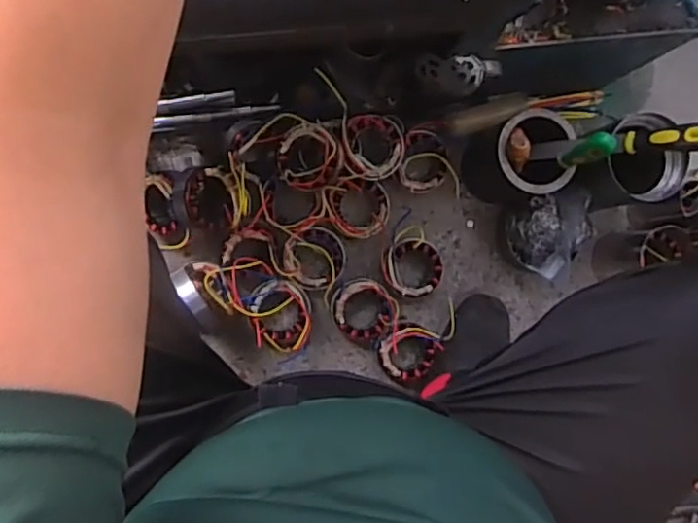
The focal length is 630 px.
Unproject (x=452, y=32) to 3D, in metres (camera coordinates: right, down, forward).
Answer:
(0.114, -0.251, 0.691)

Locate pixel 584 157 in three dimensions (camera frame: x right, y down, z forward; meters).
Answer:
(0.295, -0.129, 0.787)

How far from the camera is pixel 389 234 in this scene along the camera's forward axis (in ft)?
3.04

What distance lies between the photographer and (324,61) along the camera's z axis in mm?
813

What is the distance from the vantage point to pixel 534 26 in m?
0.71

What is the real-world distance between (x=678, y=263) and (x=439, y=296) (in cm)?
43.9

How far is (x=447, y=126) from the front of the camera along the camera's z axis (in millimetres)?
920

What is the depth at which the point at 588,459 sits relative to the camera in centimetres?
53.9

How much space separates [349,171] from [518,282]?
33.1 cm

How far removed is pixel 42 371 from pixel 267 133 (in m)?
0.71

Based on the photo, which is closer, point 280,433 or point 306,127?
point 280,433

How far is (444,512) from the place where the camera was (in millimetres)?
408

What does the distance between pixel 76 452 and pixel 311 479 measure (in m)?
0.22

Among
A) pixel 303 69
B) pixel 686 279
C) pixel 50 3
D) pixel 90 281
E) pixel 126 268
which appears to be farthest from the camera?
pixel 303 69

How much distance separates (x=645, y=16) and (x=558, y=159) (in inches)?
7.67

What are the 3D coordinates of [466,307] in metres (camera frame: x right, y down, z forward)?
(0.171, 0.067, 0.920)

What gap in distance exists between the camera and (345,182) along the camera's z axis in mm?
894

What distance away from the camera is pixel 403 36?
2.387 ft

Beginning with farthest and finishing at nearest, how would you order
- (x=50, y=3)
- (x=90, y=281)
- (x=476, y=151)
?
(x=476, y=151) → (x=90, y=281) → (x=50, y=3)

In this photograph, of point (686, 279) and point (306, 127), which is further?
point (306, 127)

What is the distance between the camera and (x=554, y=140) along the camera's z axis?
0.84m

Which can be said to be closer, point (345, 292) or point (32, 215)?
point (32, 215)
